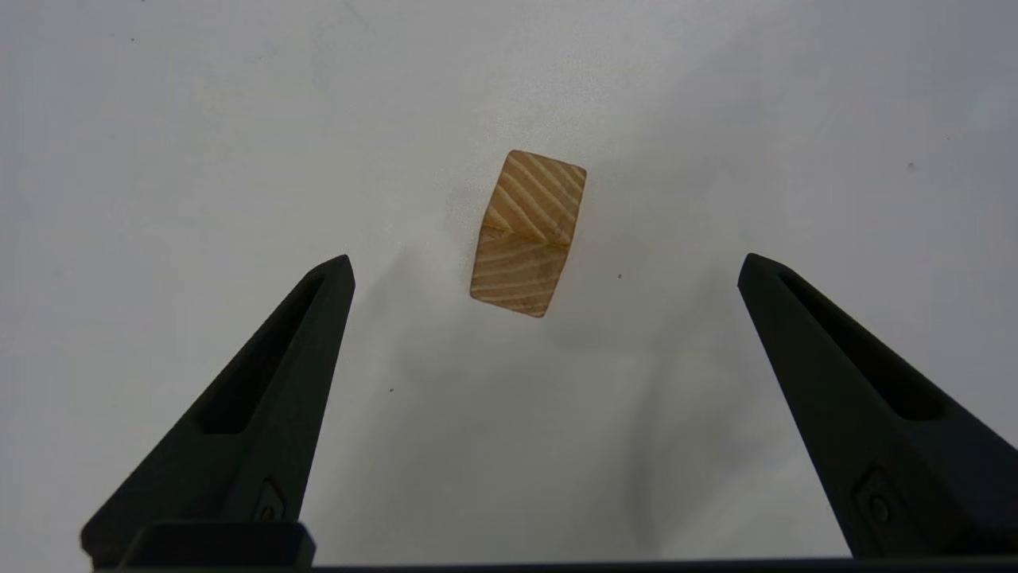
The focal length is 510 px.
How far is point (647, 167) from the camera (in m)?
0.16
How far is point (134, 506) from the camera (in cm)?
6.2
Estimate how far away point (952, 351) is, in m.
0.16
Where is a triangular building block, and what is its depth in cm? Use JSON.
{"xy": [528, 232], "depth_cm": 13.7}
